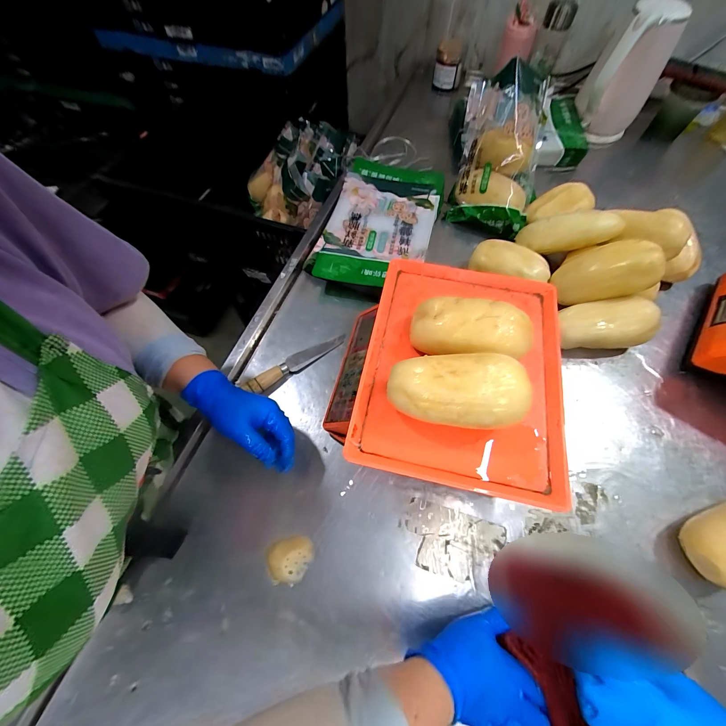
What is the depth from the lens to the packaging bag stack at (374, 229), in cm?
63.8
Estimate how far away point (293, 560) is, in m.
0.38
